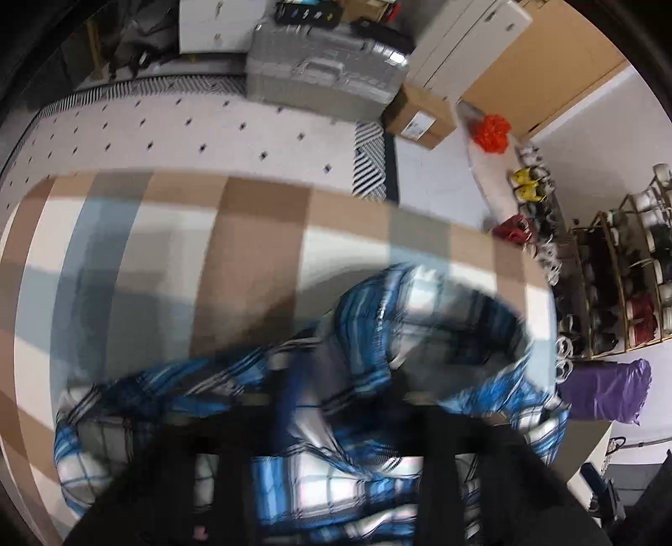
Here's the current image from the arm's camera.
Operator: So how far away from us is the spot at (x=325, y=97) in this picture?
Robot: roughly 0.676m
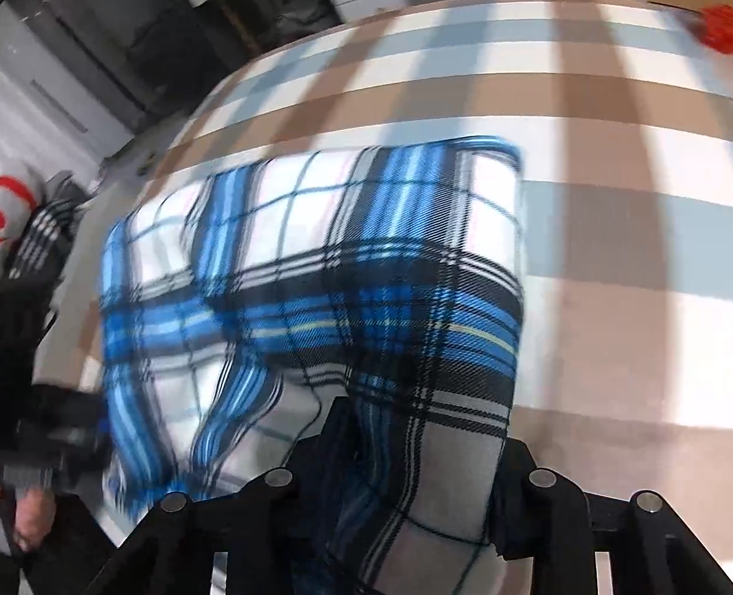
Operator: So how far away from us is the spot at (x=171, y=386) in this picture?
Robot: roughly 0.199m
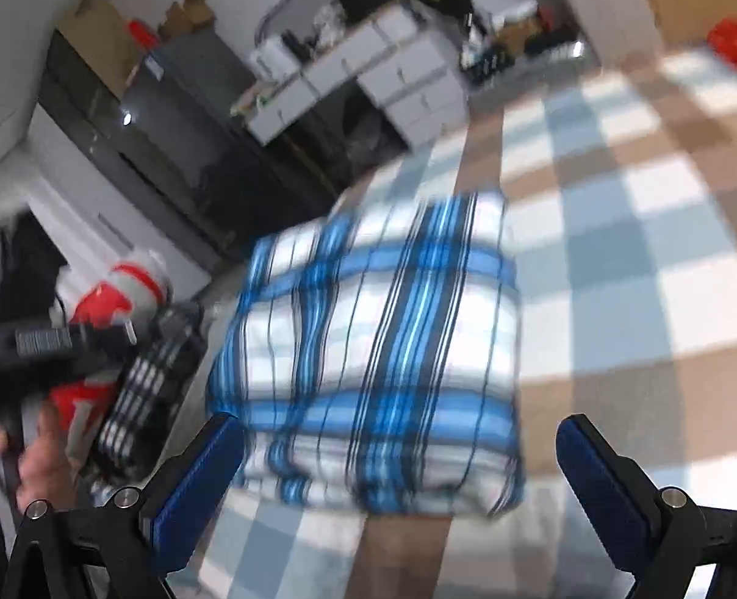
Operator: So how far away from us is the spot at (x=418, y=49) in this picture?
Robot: roughly 1.203m
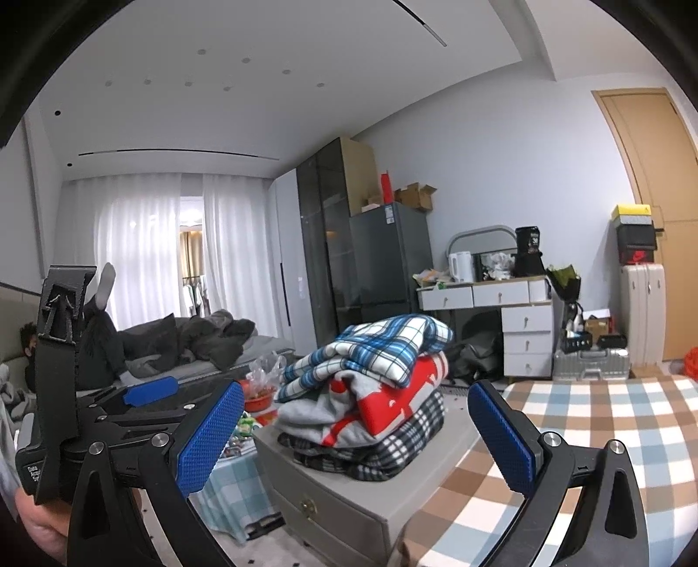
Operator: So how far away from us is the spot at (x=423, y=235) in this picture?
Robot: roughly 2.172m
